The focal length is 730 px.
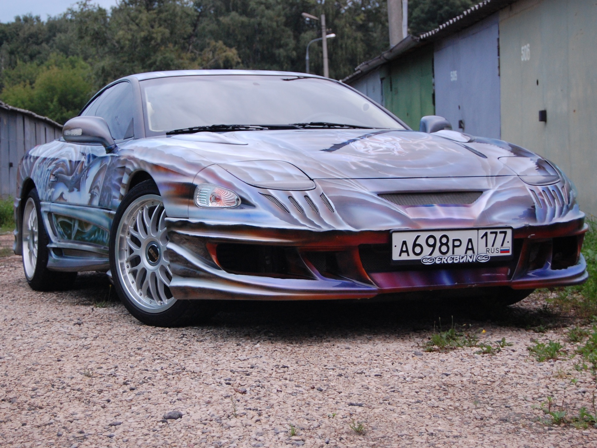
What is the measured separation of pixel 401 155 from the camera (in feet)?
11.2

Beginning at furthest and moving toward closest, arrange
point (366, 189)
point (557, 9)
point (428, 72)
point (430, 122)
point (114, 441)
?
point (428, 72) → point (557, 9) → point (430, 122) → point (366, 189) → point (114, 441)

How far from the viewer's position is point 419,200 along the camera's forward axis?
3143mm

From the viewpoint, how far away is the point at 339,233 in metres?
2.99

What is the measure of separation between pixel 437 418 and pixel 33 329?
222 centimetres

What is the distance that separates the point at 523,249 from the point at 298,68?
5482cm

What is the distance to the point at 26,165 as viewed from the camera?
5.45 meters

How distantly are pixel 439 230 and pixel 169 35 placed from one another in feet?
149

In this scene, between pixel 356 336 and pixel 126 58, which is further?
pixel 126 58

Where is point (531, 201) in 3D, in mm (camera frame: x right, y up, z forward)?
(1048, 102, 3287)

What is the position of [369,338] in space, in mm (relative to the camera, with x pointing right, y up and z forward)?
(309, -499, 3188)

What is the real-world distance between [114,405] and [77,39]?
4804 centimetres

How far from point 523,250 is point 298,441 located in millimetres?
1660

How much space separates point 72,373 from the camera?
275 cm

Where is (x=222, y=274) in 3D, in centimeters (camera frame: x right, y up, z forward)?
(-33, -22, 311)

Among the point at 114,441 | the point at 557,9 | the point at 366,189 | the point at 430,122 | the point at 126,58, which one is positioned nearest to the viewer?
the point at 114,441

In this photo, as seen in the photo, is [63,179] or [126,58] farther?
[126,58]

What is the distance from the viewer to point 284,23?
58.0 meters

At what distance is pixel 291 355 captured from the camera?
2918mm

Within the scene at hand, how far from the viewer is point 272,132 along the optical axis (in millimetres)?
3785

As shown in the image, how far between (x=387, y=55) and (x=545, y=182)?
12.2 meters

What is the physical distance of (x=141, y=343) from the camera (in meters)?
3.18

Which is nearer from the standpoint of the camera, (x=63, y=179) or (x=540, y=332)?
(x=540, y=332)
